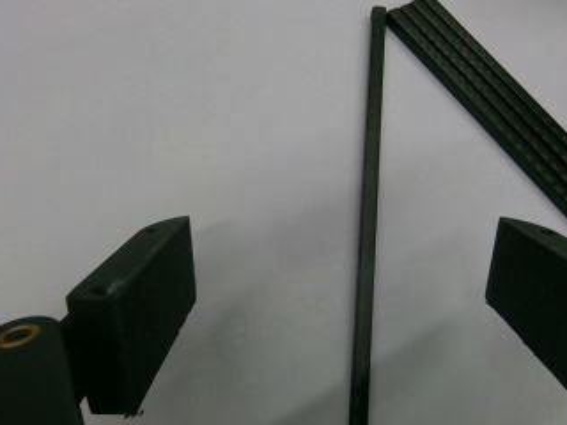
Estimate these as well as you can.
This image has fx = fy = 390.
1. I want the one farther from the camera, point [459, 349] or point [248, 160].
point [248, 160]
2. Depth-wise, point [408, 114] or point [314, 284]: which comes first?
point [314, 284]
3. Report the depth value at point [482, 208]. I need it in centimeters. Just the number.
12.8
4. Which one is less deep in the scene, point [22, 121] or point [270, 353]?
point [270, 353]
5. Can you estimate how far point [408, 114] is from point [459, 349], in centimeters? Just the number.
8.6
6. how far is point [248, 160] from point [314, 284] in real life
I need it in centimeters. Just the number.
5.0
